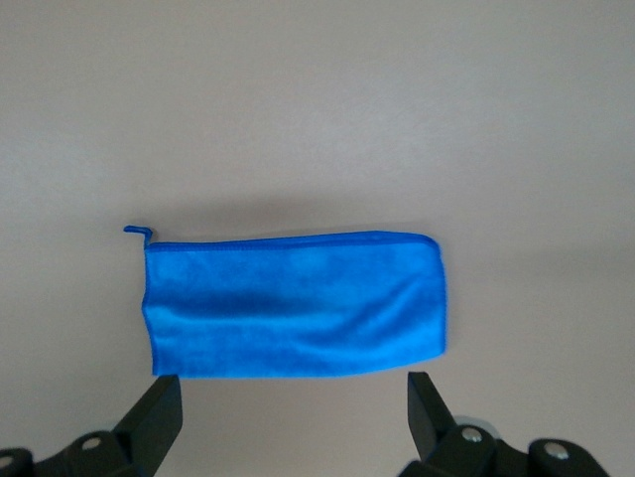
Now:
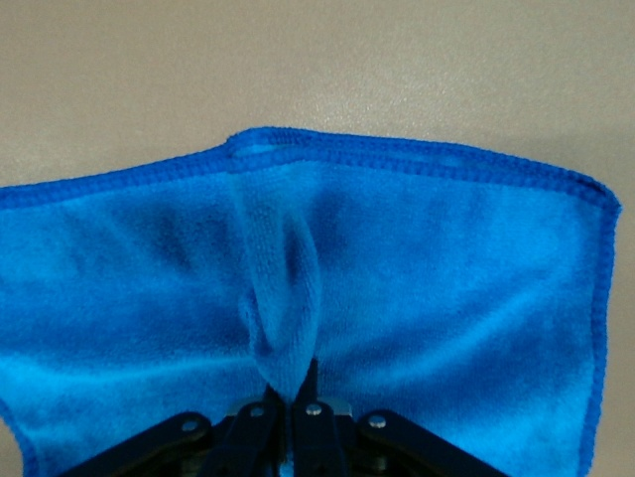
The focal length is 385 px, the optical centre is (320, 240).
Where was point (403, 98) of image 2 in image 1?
[337, 222]
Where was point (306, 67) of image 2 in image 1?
[301, 210]
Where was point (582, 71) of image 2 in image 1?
[406, 215]
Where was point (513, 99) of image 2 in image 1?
[380, 224]
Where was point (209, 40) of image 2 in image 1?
[265, 198]
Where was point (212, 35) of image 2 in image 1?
[267, 197]
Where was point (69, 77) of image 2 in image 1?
[212, 209]
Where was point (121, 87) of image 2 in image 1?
[231, 214]
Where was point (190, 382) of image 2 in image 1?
[250, 327]
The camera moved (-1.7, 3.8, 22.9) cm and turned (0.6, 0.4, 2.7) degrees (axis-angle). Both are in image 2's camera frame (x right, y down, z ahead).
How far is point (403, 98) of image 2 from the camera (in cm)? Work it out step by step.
Same point in image 1: (337, 222)
Lens distortion: small
With the camera's turn undone = (337, 222) rotated by (-0.6, -0.4, -2.7) degrees = (334, 225)
Disparity in y = 225 - 98 = 127 px
Pixels from centre = 225 - 240 = -15 px
Depth = (focal length × move down - pixels from centre × move ahead) / disparity = (385 × 3.8 - (-15) × 22.9) / 127 = (1463 - (-343.5)) / 127 = 1806.5 / 127 = 14.2 cm
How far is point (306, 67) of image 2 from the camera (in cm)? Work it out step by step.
Same point in image 1: (301, 210)
Lens distortion: small
With the camera's turn undone = (301, 210) rotated by (-0.6, -0.4, -2.7) degrees = (297, 215)
Disparity in y = 215 - 67 = 148 px
Pixels from centre = 215 - 240 = -25 px
Depth = (focal length × move down - pixels from centre × move ahead) / disparity = (385 × 3.8 - (-25) × 22.9) / 148 = (1463 - (-572.5)) / 148 = 2035.5 / 148 = 13.8 cm
